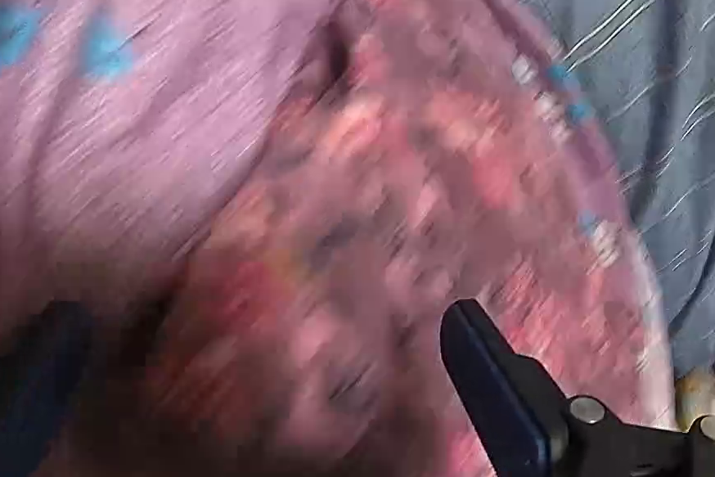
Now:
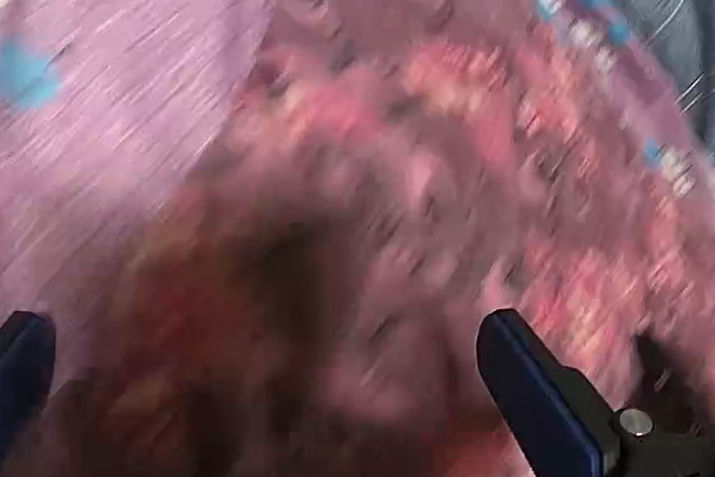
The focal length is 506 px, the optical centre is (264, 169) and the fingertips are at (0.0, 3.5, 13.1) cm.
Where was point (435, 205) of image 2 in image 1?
[434, 229]
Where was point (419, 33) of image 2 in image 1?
[434, 77]
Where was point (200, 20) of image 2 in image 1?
[251, 33]
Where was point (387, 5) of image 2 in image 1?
[410, 49]
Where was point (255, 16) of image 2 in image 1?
[293, 40]
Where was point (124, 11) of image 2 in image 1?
[192, 6]
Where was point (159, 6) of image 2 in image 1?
[223, 12]
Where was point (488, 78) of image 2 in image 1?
[490, 126]
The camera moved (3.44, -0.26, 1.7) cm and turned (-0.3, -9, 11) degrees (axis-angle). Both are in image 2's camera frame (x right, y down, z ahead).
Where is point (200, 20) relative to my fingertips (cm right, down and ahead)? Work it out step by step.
Same point in image 1: (251, 33)
Lens distortion: small
Without the rotation = (251, 33) rotated by (0.3, 9, -11) degrees = (304, 27)
Disparity in x = 304 - 200 = 104 px
Pixels from centre = 304 - 264 = 40 px
Depth = (focal length · move right - pixels from centre · move ahead) / disparity = (506 · 3.44 - 40 · 1.7) / 104 = (1740.64 - 68) / 104 = 1672.64 / 104 = 16.1 cm
Right of the camera ≈ -2.1 cm
Down from the camera ≈ -4.9 cm
Offset = (right, down, depth) - fingertips = (-2.1, -4.9, 16.1) - (0.0, 3.5, 13.1) = (-2.1, -8.4, 3.0) cm
Between the fingers? no
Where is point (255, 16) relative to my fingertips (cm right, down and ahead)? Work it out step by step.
Same point in image 1: (293, 40)
Lens distortion: small
Without the rotation = (293, 40) rotated by (0.3, 9, -11) degrees = (348, 24)
Disparity in x = 348 - 255 = 93 px
Pixels from centre = 348 - 264 = 84 px
Depth = (focal length · move right - pixels from centre · move ahead) / disparity = (506 · 3.44 - 84 · 1.7) / 93 = (1740.64 - 142.8) / 93 = 1597.84 / 93 = 17.2 cm
Right of the camera ≈ -0.3 cm
Down from the camera ≈ -5.4 cm
Offset = (right, down, depth) - fingertips = (-0.3, -5.4, 17.2) - (0.0, 3.5, 13.1) = (-0.3, -8.9, 4.1) cm
Between the fingers? no
